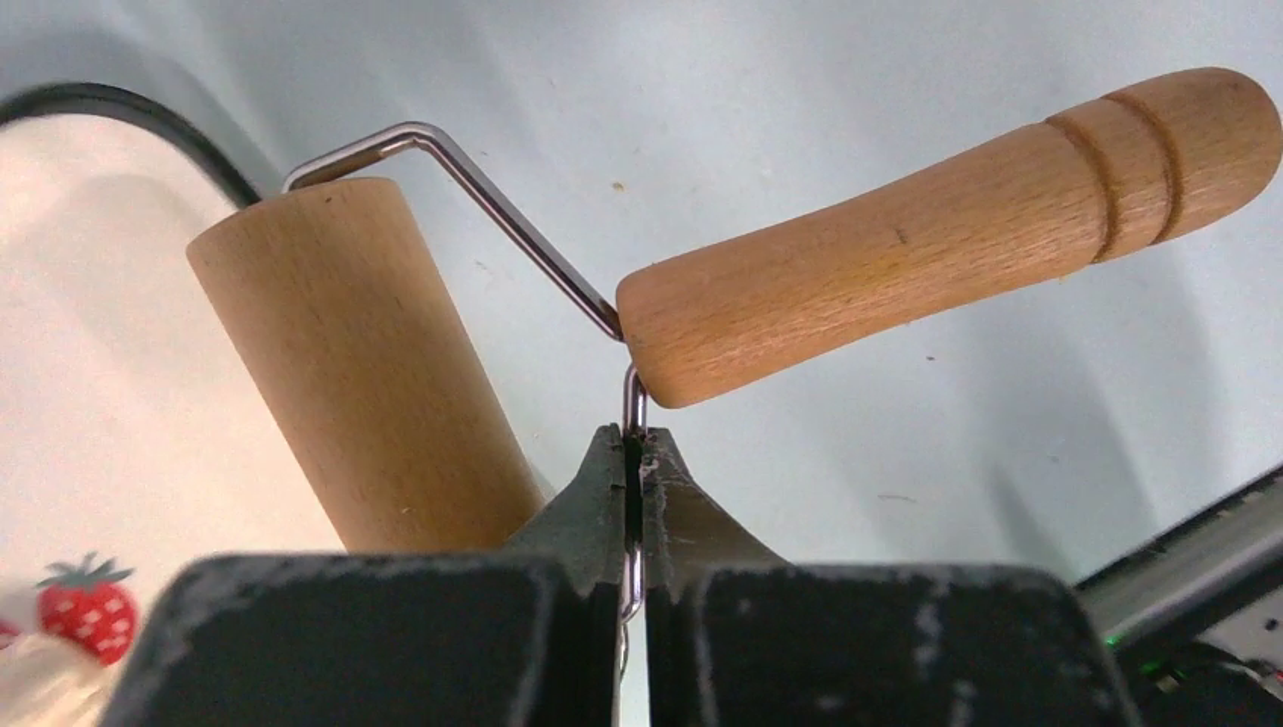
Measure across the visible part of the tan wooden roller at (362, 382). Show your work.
Physical size ≈ 3.7 cm
Endpoints: (277, 425), (465, 331)
Size in pixels = √((465 - 277)² + (425 - 331)²) = 210 px
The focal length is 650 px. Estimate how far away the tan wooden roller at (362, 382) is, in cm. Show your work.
Depth = focal length × physical size / size in pixels = 650 × 3.7 / 210 = 11.5 cm
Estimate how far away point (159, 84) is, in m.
0.194
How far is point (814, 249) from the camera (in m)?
0.113
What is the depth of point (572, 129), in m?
0.207
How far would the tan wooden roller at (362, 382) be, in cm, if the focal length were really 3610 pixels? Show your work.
Depth = focal length × physical size / size in pixels = 3610 × 3.7 / 210 = 63.6 cm
